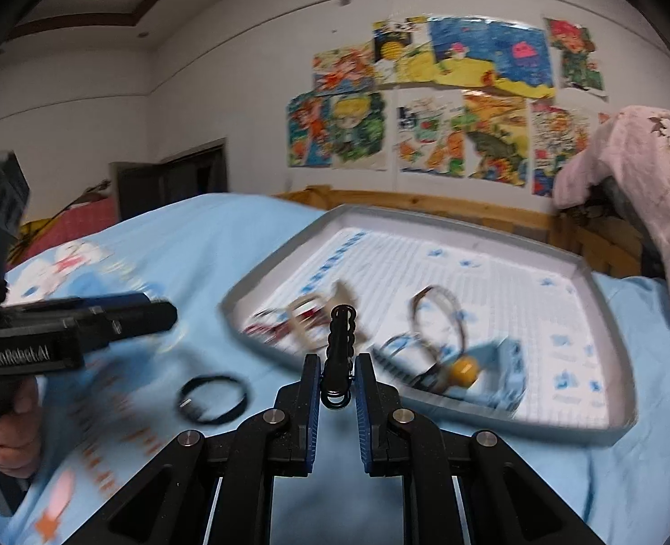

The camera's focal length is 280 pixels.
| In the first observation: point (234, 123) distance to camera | 1370 millimetres |
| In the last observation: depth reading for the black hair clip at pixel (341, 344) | 122 millimetres |
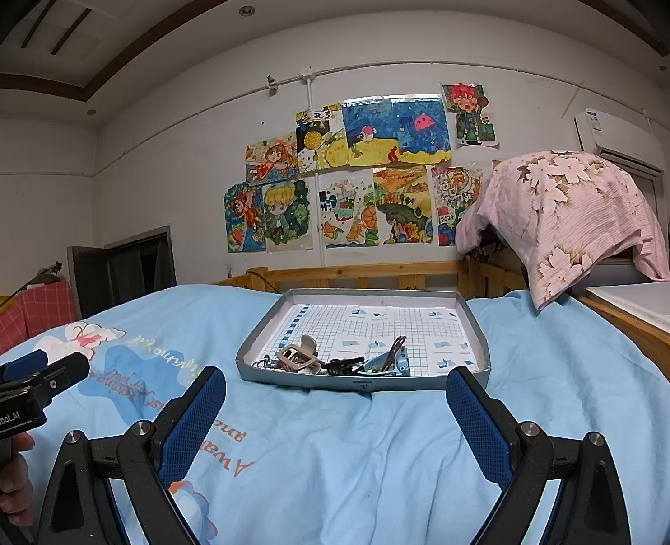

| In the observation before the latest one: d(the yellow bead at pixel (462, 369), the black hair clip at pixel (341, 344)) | 78 millimetres |
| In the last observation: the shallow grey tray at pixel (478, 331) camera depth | 374 millimetres |
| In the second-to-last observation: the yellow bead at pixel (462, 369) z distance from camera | 143 millimetres |
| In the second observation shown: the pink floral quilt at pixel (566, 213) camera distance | 396 millimetres |
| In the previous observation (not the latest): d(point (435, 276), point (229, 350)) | 216 millimetres |
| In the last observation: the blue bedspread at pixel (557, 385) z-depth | 205 millimetres |
